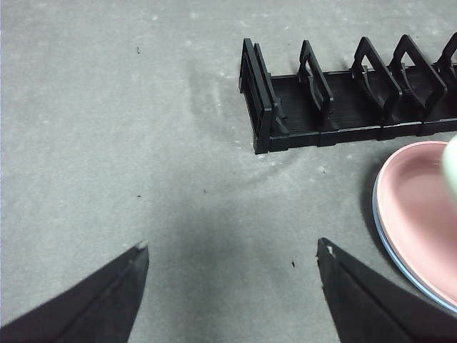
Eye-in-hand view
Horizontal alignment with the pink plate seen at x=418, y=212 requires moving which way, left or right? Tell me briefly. Right, no doubt.
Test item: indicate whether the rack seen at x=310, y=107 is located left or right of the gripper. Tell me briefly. Hmm, right.
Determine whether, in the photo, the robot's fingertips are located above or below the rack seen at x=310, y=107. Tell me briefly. In the photo, the robot's fingertips are below the rack seen at x=310, y=107.
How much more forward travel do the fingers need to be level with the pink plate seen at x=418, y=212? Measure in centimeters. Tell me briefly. Close to 21.7cm.
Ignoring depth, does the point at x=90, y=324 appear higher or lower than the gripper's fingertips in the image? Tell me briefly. In the image, the point at x=90, y=324 appears lower than the gripper's fingertips.
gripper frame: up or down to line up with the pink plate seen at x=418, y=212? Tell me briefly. It's down.
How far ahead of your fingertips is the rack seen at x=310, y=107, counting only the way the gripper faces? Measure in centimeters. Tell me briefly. 33.6cm or so.
